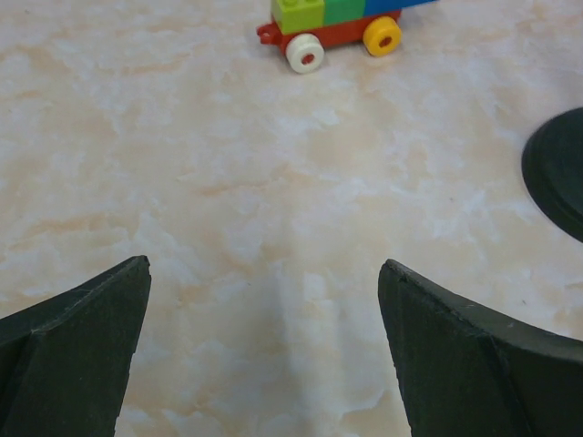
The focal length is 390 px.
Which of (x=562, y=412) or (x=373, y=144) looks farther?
(x=373, y=144)

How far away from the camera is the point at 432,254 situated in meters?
0.24

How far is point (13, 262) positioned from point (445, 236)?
271mm

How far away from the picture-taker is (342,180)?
26.8 centimetres

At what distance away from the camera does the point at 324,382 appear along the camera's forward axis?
8.19 inches

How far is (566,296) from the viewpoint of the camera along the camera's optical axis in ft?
0.77

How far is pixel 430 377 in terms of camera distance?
105mm

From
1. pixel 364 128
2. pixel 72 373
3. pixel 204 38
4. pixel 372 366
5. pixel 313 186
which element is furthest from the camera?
pixel 204 38

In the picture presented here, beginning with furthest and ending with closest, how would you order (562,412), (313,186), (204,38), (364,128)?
(204,38)
(364,128)
(313,186)
(562,412)

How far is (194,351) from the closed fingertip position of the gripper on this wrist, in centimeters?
9.3

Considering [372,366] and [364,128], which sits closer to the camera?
[372,366]

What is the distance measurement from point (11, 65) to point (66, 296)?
1.046ft

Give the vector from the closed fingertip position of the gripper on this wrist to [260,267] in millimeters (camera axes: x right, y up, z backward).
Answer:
(-7, -10, -88)

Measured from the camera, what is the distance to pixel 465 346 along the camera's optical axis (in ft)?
0.29

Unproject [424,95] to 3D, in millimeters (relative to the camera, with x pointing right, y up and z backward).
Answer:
(100, 94, -307)

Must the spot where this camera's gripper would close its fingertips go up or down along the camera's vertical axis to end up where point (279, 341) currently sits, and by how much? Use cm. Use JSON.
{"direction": "down", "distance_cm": 4.9}

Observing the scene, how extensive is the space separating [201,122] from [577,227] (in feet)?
0.83

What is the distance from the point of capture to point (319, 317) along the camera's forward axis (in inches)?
8.83

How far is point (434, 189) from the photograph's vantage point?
267mm

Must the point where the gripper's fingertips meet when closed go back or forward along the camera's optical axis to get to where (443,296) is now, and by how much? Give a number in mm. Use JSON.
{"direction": "back", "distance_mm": 42}

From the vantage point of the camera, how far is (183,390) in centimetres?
20.3

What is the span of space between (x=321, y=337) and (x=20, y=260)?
19.1 centimetres

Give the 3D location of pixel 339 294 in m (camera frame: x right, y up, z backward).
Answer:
(0.027, -0.044, -0.231)

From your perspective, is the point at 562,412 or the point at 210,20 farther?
the point at 210,20

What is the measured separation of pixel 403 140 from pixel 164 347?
20.9 cm

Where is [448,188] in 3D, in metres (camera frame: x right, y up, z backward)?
(0.103, 0.020, -0.268)

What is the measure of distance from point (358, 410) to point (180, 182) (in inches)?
6.89
